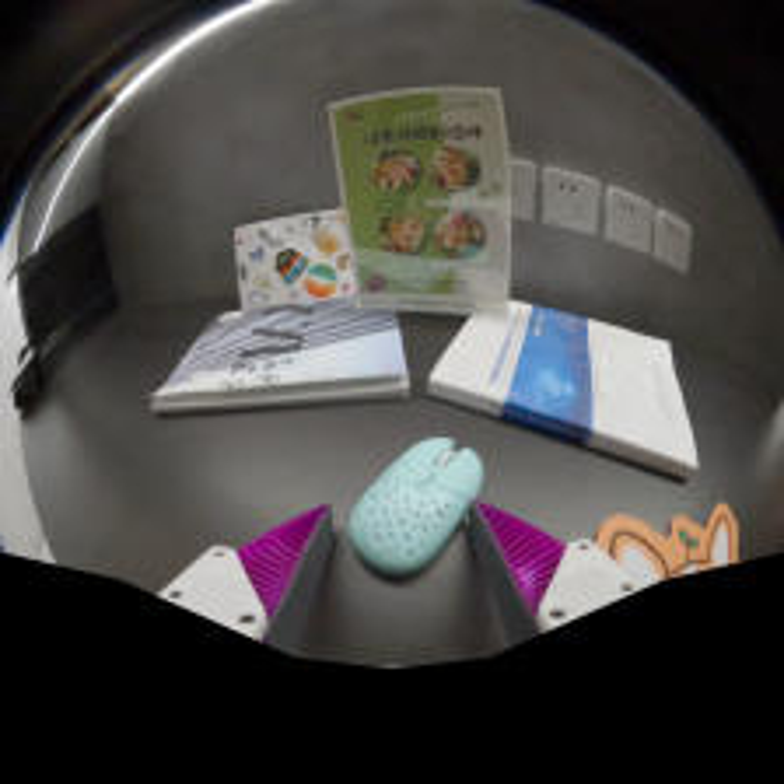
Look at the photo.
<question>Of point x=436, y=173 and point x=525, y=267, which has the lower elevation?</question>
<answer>point x=525, y=267</answer>
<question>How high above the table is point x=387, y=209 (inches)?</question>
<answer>around 6.1 inches</answer>
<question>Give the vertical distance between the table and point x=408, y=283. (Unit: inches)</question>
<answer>around 2.2 inches</answer>
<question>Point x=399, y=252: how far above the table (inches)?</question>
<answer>around 3.8 inches</answer>
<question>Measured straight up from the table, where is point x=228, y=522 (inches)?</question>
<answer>around 0.0 inches</answer>
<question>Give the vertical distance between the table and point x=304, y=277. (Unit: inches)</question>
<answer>around 2.0 inches</answer>
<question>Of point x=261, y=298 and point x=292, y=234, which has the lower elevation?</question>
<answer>point x=261, y=298</answer>
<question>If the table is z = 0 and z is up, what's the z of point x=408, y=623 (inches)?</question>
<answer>around 0.0 inches</answer>
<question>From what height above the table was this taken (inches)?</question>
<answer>around 7.7 inches</answer>
